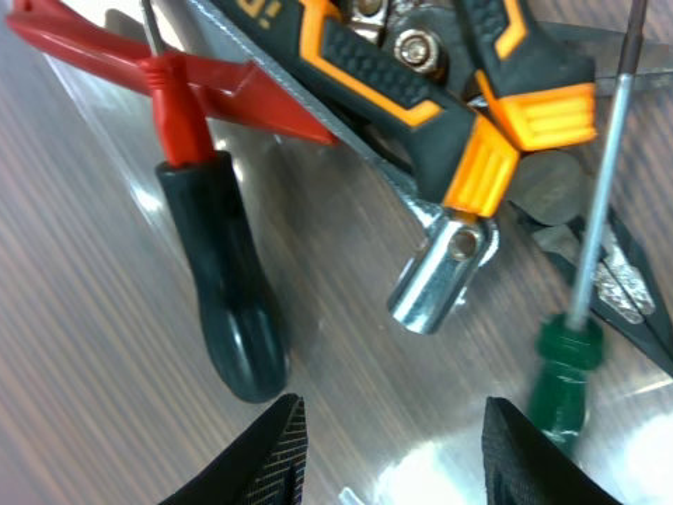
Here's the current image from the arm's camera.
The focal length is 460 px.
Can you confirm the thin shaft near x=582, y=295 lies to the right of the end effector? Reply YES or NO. YES
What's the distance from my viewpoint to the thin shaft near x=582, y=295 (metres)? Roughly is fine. 0.10 m
